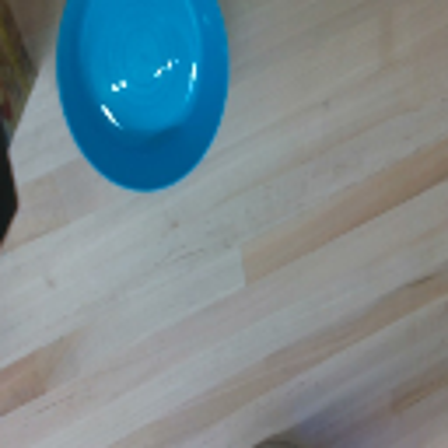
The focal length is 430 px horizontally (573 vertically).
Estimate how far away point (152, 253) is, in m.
0.408
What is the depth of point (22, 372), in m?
0.416
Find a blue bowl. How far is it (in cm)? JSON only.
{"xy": [145, 85], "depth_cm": 37.0}
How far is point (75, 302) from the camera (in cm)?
40.6
